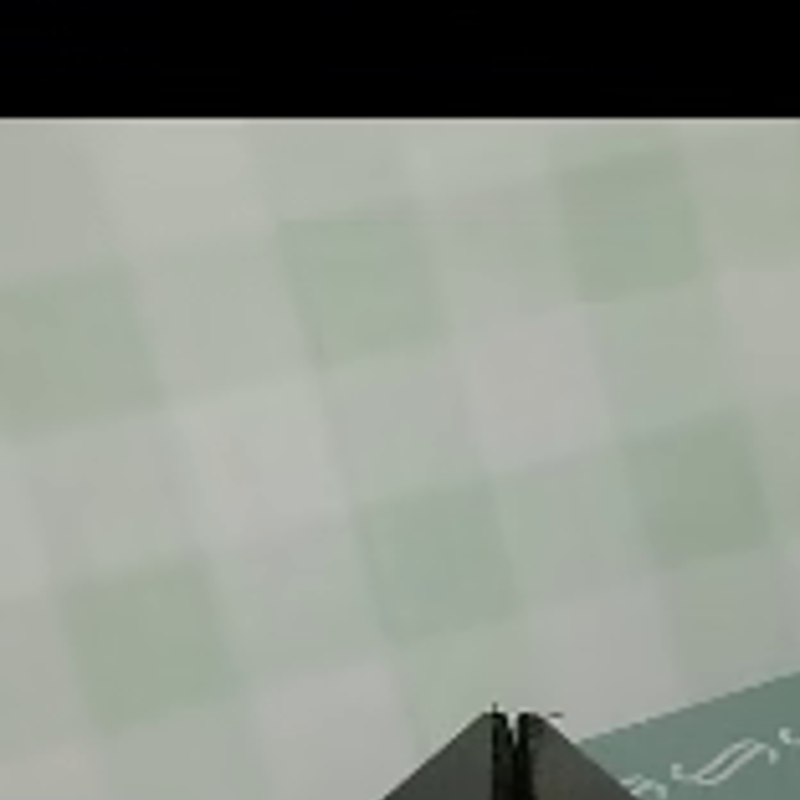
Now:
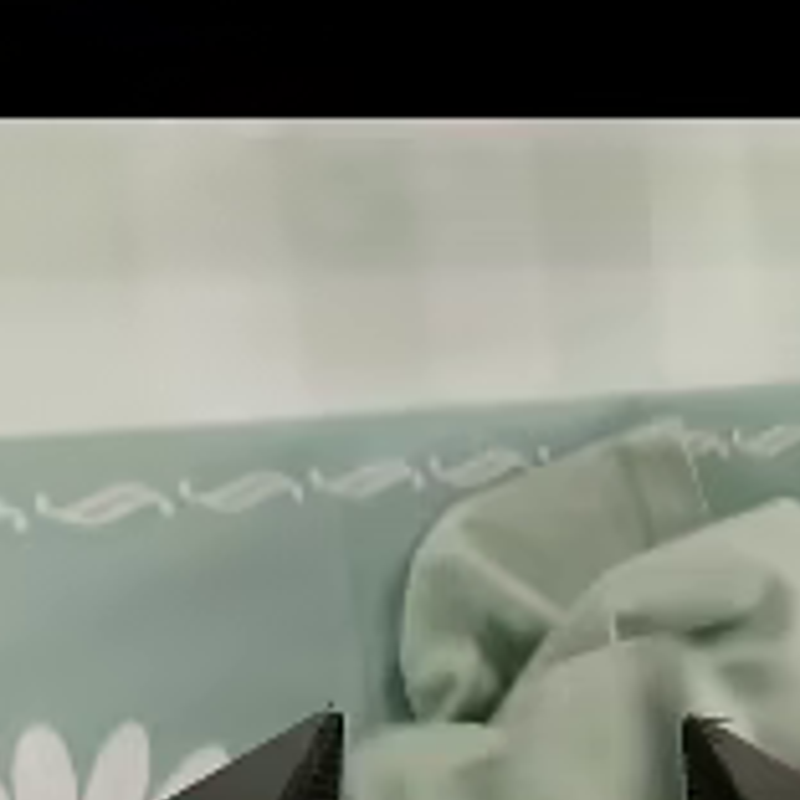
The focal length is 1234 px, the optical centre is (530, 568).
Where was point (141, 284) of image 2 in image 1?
[267, 710]
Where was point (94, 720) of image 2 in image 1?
out of view
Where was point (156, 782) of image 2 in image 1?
out of view
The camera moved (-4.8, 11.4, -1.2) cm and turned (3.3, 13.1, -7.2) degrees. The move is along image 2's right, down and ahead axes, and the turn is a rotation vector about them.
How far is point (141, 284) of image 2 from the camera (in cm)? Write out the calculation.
In image 1: (267, 710)
Lens distortion: small
Without the rotation = (267, 710) rotated by (-3.3, -13.1, 7.2) degrees = (-74, 741)
Parallax in y = 741 - 284 = 457 px
Pixels from centre = 741 - 568 = 173 px
Depth = (focal length * move down - pixels from centre * move ahead) / parallax = (1234 * 11.4 - 173 * (-1.2)) / 457 = (14067.6 - (-207.6)) / 457 = 14275.2 / 457 = 31.2 cm
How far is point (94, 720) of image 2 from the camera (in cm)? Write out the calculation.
In image 1: out of view, so can't triangulate
Depth: about 30.1 cm
